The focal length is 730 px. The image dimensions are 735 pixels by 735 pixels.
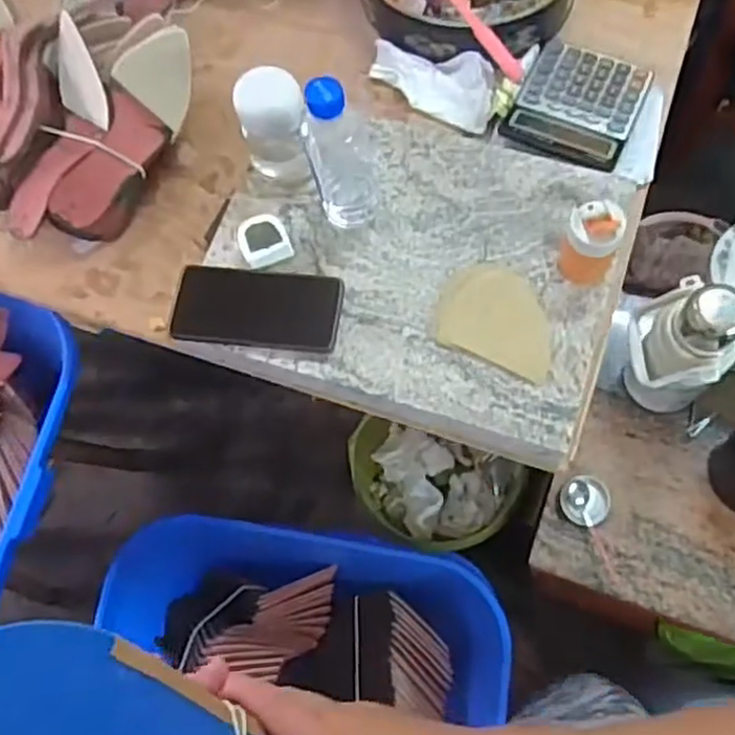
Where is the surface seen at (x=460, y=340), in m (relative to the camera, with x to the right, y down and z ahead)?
(0.091, -0.026, 0.699)

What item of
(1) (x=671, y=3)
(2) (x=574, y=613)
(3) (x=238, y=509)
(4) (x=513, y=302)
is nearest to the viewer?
(4) (x=513, y=302)

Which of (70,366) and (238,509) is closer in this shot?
(70,366)

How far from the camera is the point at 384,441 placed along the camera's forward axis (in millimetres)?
1221

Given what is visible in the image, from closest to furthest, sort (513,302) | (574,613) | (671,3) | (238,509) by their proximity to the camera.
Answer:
(513,302) → (671,3) → (574,613) → (238,509)

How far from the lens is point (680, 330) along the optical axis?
779mm

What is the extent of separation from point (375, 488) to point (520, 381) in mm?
580

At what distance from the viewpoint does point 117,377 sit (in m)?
1.59

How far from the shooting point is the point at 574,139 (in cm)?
78.9

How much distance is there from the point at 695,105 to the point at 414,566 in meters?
0.99

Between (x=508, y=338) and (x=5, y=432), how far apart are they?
2.188 ft

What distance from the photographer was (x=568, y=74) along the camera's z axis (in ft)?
2.74

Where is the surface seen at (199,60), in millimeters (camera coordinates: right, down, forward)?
(-206, -382, 926)

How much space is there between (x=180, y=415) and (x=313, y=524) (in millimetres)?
379

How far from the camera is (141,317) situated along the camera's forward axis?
32.07 inches

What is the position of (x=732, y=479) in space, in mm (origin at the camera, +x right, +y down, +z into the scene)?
(465, 142, 897)

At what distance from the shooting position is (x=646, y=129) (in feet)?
2.68

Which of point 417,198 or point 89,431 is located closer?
point 417,198

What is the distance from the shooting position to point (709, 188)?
55.12 inches

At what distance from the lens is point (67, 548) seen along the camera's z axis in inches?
59.56

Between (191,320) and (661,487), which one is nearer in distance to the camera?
(191,320)

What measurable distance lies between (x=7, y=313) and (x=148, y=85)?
1.194ft

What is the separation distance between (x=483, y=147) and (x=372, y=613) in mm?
731
